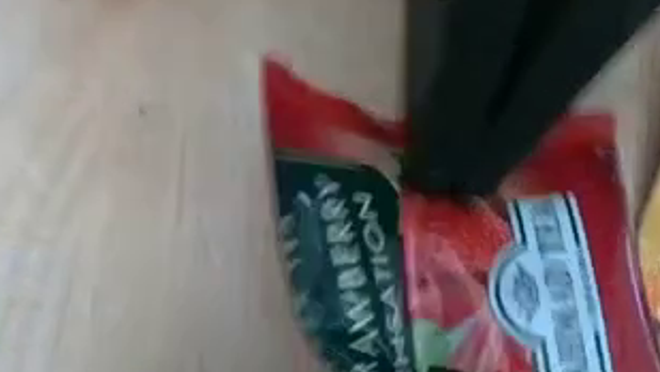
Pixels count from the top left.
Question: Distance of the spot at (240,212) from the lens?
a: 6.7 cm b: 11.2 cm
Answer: b

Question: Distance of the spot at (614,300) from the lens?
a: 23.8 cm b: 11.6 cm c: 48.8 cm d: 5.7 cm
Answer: b

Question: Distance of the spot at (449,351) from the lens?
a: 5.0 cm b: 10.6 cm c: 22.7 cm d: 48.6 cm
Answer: b

